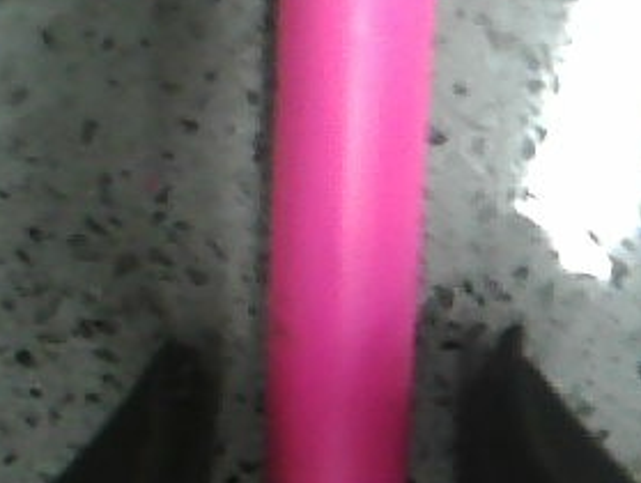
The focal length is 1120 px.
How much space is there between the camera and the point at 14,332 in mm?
132

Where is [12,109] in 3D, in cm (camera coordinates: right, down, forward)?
(-3.5, -1.5, 12.7)

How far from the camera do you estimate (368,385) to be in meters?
0.117

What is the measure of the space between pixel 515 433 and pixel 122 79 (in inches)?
2.27

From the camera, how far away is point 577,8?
0.121m

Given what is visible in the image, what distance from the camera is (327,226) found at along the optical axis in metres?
0.113

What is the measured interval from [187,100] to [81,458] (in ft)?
0.156

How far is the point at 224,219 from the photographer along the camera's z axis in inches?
5.09

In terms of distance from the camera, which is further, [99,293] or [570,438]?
[99,293]

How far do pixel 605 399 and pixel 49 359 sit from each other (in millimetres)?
64

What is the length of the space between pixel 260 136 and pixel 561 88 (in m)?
0.034

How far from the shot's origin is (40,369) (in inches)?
5.22

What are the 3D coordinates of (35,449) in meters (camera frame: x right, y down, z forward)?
(-0.033, 0.023, 0.134)

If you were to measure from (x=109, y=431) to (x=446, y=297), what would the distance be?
48 mm

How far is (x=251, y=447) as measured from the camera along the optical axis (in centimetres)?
13.3

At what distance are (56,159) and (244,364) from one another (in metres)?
0.032

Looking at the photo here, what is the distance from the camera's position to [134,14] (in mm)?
124

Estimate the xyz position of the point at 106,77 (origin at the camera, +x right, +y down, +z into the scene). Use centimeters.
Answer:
(-2.4, -1.8, 12.6)

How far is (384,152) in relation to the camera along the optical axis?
0.368ft

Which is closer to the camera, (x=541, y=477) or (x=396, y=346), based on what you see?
(x=541, y=477)
